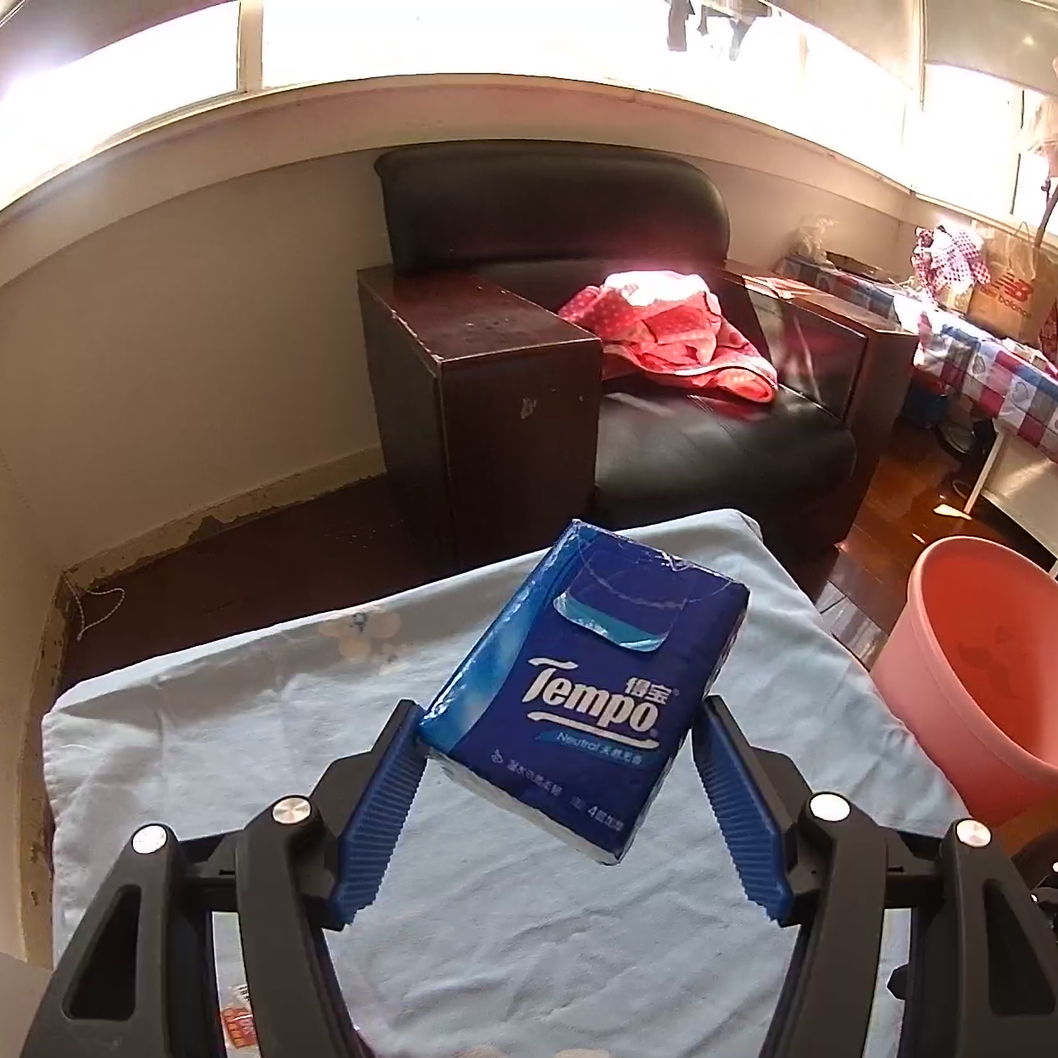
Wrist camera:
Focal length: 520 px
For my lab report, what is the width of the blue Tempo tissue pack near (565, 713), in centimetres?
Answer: 5.2 centimetres
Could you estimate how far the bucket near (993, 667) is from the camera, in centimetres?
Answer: 37.2 centimetres
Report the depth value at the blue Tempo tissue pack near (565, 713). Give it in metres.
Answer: 0.109 metres
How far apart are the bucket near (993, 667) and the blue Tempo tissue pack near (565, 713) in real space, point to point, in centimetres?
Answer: 49.4 centimetres
